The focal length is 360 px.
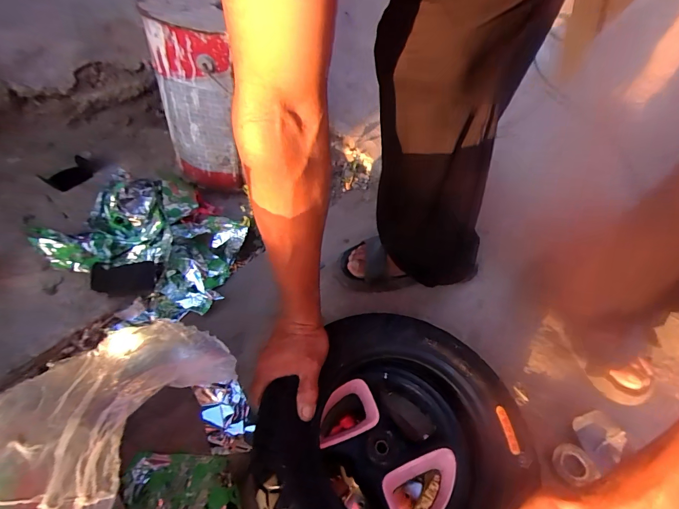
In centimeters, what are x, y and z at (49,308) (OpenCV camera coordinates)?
(-51.8, 9.7, 64.3)

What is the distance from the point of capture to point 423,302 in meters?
0.726

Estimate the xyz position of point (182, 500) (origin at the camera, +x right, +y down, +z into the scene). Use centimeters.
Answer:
(-20.2, 31.6, 46.1)

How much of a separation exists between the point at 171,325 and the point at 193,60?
0.531 m

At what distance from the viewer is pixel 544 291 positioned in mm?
709

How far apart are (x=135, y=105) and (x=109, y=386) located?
105.1cm

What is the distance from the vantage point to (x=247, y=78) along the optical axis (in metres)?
0.281

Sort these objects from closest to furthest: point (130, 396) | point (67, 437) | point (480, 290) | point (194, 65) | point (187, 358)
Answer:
point (67, 437)
point (130, 396)
point (187, 358)
point (194, 65)
point (480, 290)

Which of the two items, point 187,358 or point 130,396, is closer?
point 130,396

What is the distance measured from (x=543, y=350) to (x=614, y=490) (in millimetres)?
388

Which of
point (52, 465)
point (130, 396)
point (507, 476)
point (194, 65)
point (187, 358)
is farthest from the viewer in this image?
point (194, 65)

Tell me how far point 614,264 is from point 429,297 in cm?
33.6

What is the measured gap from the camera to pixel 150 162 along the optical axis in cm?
95.3

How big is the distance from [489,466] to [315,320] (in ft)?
0.892

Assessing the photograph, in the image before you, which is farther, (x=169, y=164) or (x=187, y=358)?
(x=169, y=164)

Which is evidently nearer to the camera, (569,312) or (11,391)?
(11,391)

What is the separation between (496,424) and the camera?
45.6 centimetres

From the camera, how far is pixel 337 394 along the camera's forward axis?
0.516 meters

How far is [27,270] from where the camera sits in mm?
697

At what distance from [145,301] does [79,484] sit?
1.724 ft

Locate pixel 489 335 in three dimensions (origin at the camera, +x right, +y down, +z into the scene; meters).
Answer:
(0.280, 0.151, 0.684)

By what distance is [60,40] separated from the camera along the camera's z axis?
3.274 ft

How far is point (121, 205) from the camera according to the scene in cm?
68.5
